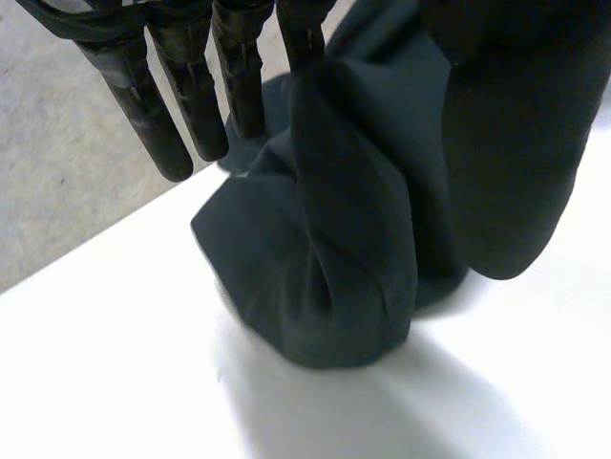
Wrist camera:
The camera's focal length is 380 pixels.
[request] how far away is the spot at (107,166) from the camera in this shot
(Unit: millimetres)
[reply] 617
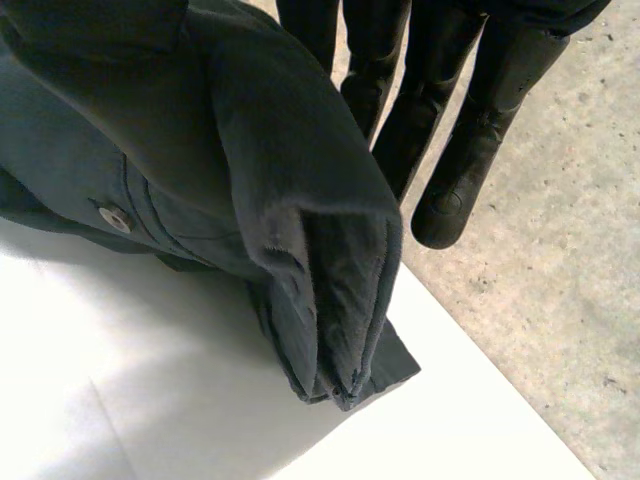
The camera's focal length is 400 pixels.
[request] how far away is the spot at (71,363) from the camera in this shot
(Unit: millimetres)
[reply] 201
